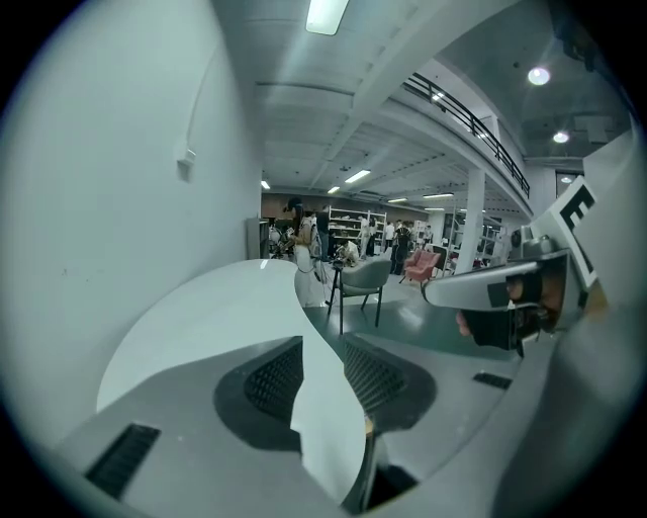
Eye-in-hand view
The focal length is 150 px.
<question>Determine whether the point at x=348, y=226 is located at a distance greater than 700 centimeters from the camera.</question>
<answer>No.</answer>
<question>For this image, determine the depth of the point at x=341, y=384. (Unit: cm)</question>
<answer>I'd estimate 25.2 centimeters.</answer>
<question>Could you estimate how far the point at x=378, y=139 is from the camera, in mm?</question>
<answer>Roughly 2228 millimeters.</answer>
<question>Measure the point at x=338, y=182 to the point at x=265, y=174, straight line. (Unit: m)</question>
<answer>~2.274 meters</answer>
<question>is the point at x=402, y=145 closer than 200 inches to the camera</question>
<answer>Yes.</answer>
